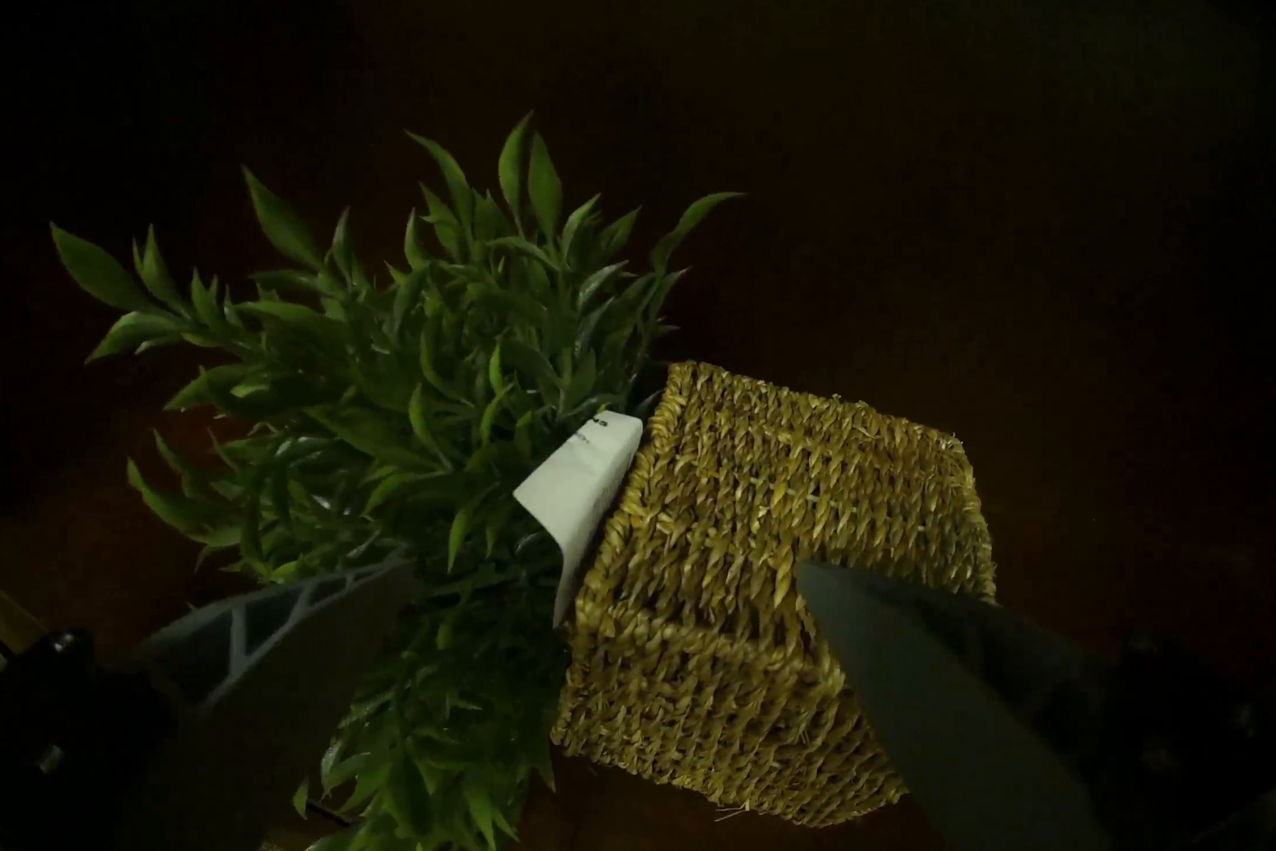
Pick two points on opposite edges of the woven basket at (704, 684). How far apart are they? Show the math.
Actual size ≈ 16.2 cm
Opposite edges: (713, 801), (852, 404)
Size in the image = √((852 − 713)² + (801 − 404)²) = 421 px
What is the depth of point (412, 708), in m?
0.142
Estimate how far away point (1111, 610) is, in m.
0.280
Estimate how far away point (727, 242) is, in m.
0.304
